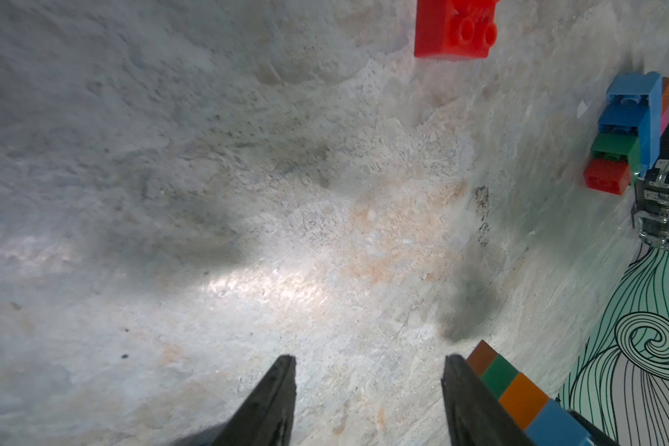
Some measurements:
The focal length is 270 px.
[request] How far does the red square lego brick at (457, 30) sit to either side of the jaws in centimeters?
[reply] right 3.7 centimetres
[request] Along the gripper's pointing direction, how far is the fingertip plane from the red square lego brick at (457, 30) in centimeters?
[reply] about 6.9 centimetres
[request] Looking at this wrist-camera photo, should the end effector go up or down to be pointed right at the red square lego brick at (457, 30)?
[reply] up
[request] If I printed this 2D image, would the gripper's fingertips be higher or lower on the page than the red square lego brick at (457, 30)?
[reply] lower
